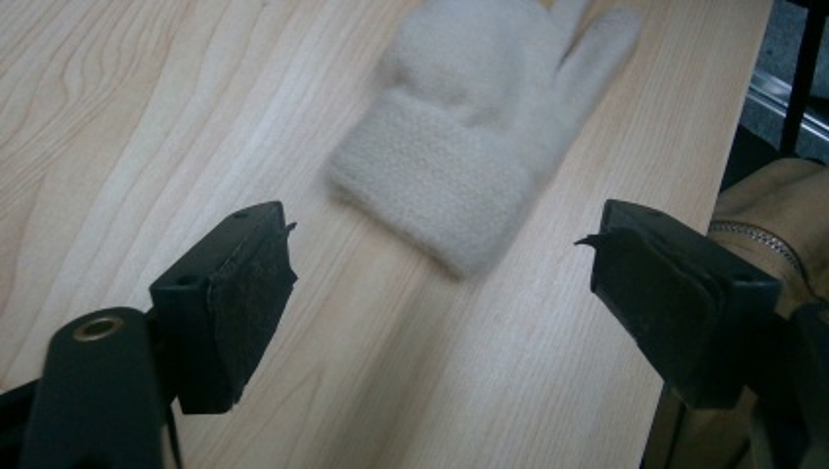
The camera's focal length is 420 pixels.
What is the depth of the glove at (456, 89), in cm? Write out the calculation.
Physical size ≈ 8.9 cm
Edges: (389, 47), (563, 156)
Apparent size = sqrt((563 - 389)^2 + (156 - 47)^2) = 205 px
Distance from the camera = focal length * physical size / apparent size = 420 * 8.9 / 205 = 18.2 cm
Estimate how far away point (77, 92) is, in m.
0.178
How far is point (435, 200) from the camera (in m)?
0.164
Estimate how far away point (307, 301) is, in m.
0.162
